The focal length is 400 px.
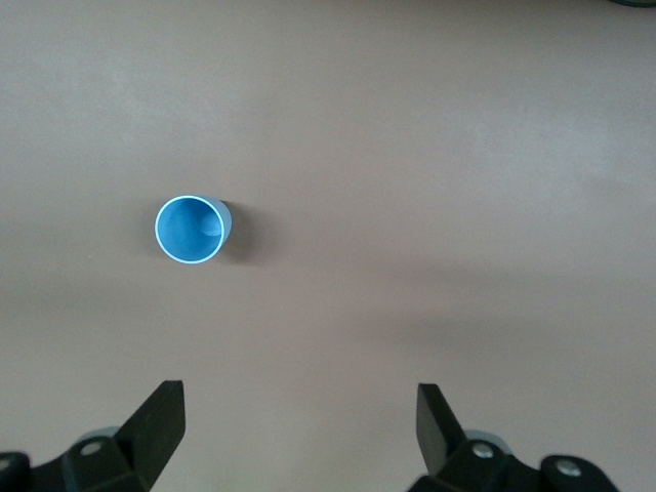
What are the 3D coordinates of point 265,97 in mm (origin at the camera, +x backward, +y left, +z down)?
(-522, 85, -198)

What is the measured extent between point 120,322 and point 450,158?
52.7cm

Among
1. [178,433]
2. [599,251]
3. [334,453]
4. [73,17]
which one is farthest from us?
[334,453]

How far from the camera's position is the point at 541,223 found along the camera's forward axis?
0.57m

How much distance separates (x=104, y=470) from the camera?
97 millimetres

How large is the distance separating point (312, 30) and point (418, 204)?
0.884ft

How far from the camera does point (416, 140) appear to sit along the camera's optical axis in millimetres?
541

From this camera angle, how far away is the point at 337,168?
21.42 inches

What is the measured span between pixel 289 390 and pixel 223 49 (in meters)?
0.49

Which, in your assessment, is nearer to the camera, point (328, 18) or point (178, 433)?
point (178, 433)

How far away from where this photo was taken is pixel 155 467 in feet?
0.41

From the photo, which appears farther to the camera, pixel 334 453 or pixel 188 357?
pixel 334 453

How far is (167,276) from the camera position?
1.852 feet

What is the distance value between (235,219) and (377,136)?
22.6cm

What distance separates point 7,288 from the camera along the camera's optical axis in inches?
21.93

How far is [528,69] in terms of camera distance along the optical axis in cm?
52.8

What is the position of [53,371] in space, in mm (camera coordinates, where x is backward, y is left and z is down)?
(-584, 412, 185)

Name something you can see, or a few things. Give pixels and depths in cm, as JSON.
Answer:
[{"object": "cup", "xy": [191, 230], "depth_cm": 52.9}]
